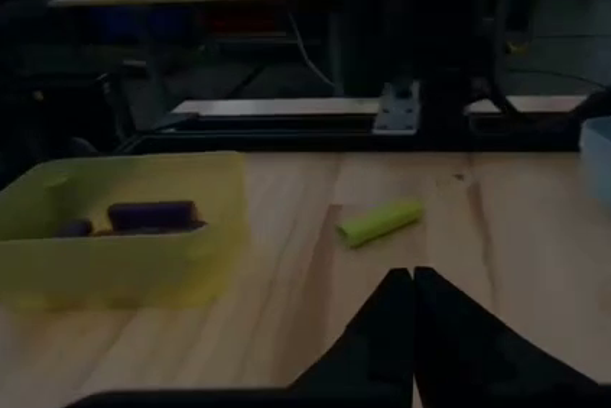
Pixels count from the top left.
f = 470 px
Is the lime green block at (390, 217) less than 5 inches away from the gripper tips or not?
no
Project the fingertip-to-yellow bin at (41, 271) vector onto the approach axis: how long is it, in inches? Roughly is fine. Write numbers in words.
seven inches
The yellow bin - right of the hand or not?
no
